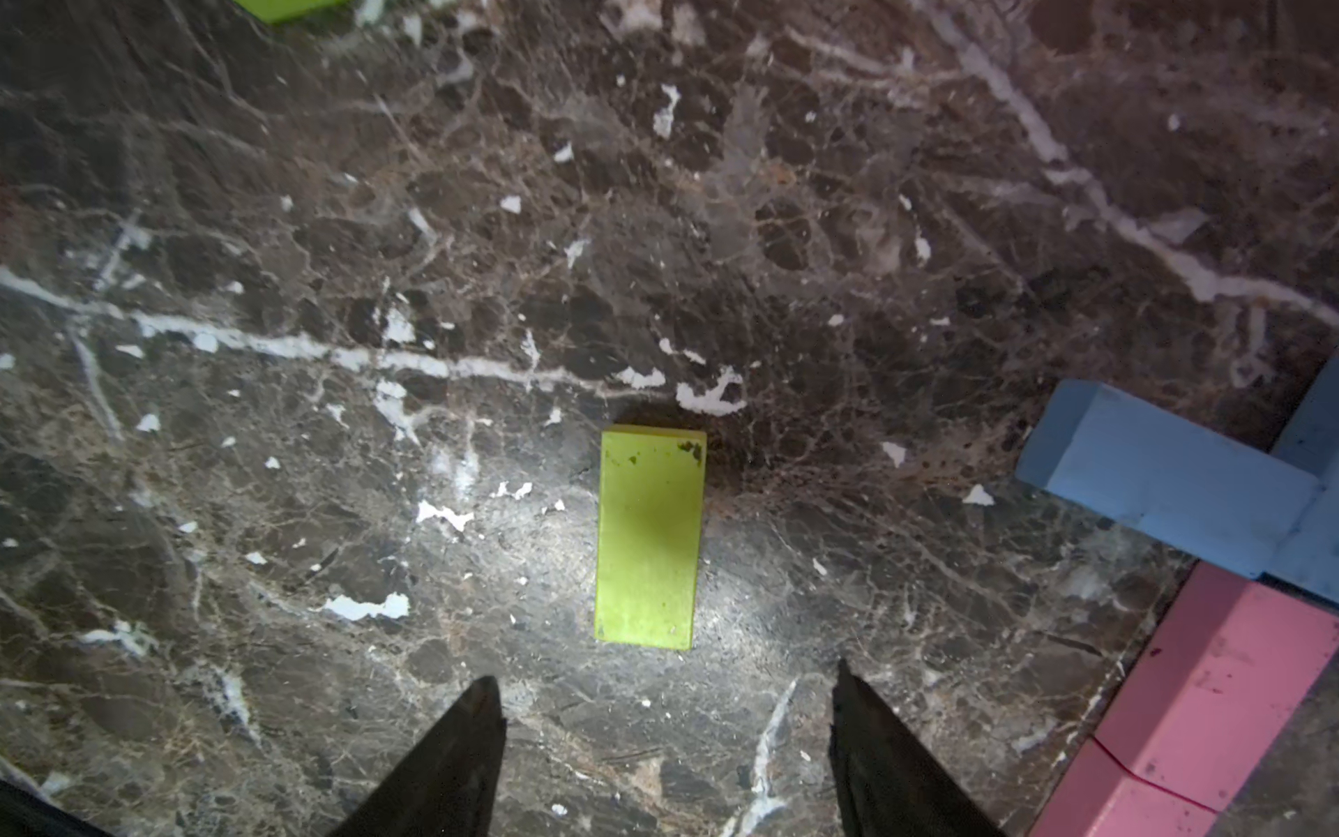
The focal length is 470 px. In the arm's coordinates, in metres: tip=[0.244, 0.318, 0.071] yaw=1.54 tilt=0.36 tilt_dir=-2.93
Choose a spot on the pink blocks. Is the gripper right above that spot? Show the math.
Pink blocks: at (1218, 673)
Going straight down, the gripper lands at: (678, 601)
Offset right in the image ~ 0.150 m
Offset up in the image ~ -0.014 m
Image right, in the arm's axes = (cos(yaw), sin(yaw)) = (cos(1.54), sin(1.54)) = (0.031, 1.000)
Image up, in the arm's axes = (-sin(yaw), cos(yaw)) = (-1.000, 0.031)
Move = offset right * image right + offset up * image up = 0.150 * (0.031, 1.000) + (-0.014) * (-1.000, 0.031) = (0.019, 0.150) m
Goal = tip + move = (0.244, 0.318) + (0.019, 0.150) = (0.263, 0.468) m
Length of the move = sqrt(0.019**2 + 0.150**2) = 0.151 m
Lined up (within 0.02 m)? 0.151 >= 0.02, so no
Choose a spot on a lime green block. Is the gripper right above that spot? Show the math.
Lime green block: at (649, 536)
Going straight down, the gripper lands at: (678, 601)
Offset right in the image ~ -0.009 m
Offset up in the image ~ 0.018 m
Image right, in the arm's axes = (cos(yaw), sin(yaw)) = (cos(1.54), sin(1.54)) = (0.031, 1.000)
Image up, in the arm's axes = (-sin(yaw), cos(yaw)) = (-1.000, 0.031)
Move = offset right * image right + offset up * image up = -0.009 * (0.031, 1.000) + 0.018 * (-1.000, 0.031) = (-0.018, -0.008) m
Goal = tip + move = (0.244, 0.318) + (-0.018, -0.008) = (0.226, 0.310) m
Length of the move = sqrt((-0.018)**2 + (-0.008)**2) = 0.01970 m
Lined up (within 0.02 m)? 0.01970 < 0.02, so yes
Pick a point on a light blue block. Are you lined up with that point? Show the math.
Light blue block: at (1160, 487)
Going straight down, the gripper lands at: (678, 601)
Offset right in the image ~ 0.126 m
Offset up in the image ~ 0.034 m
Image right, in the arm's axes = (cos(yaw), sin(yaw)) = (cos(1.54), sin(1.54)) = (0.031, 1.000)
Image up, in the arm's axes = (-sin(yaw), cos(yaw)) = (-1.000, 0.031)
Move = offset right * image right + offset up * image up = 0.126 * (0.031, 1.000) + 0.034 * (-1.000, 0.031) = (-0.030, 0.127) m
Goal = tip + move = (0.244, 0.318) + (-0.030, 0.127) = (0.214, 0.445) m
Length of the move = sqrt((-0.030)**2 + 0.127**2) = 0.130 m
Lined up (within 0.02 m)? 0.130 >= 0.02, so no
